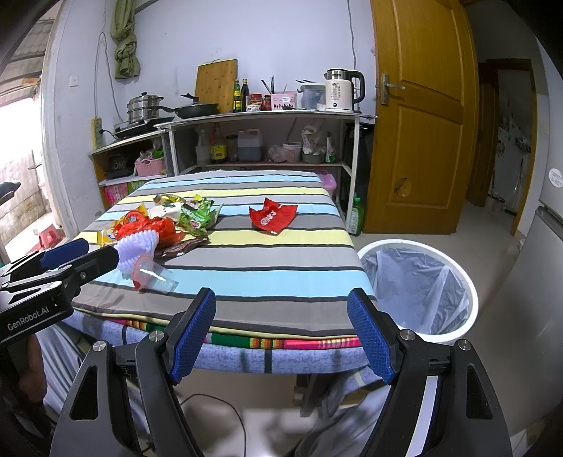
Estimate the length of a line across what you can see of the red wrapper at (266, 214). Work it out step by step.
Physical span ≈ 7.7 cm
Opposite edges: (248, 210), (291, 221)
Apparent span = √((291 − 248)² + (221 − 210)²) = 44 px
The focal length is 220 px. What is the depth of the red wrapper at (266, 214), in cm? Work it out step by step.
Depth = focal length × physical span ÷ apparent span = 220 × 7.7 ÷ 44 = 38.5 cm
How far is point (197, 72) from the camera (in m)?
1.162
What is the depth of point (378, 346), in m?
0.072
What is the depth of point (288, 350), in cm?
17.9
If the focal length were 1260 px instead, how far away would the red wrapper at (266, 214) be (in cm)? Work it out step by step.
Depth = focal length × physical span ÷ apparent span = 1260 × 7.7 ÷ 44 = 220.5 cm
